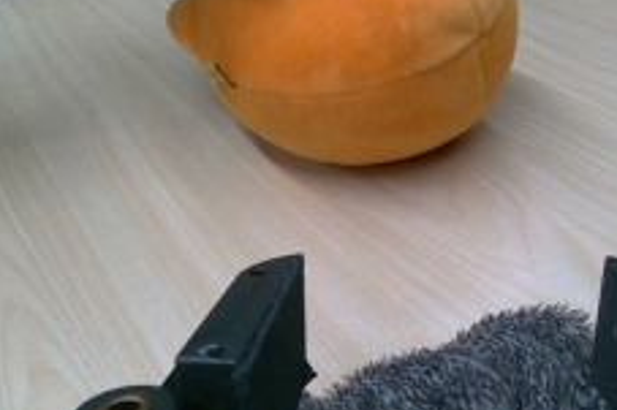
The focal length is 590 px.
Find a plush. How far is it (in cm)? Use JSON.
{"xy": [362, 52], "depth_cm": 21.6}
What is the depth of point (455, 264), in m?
0.225
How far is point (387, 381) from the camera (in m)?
0.156
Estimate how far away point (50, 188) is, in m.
0.292
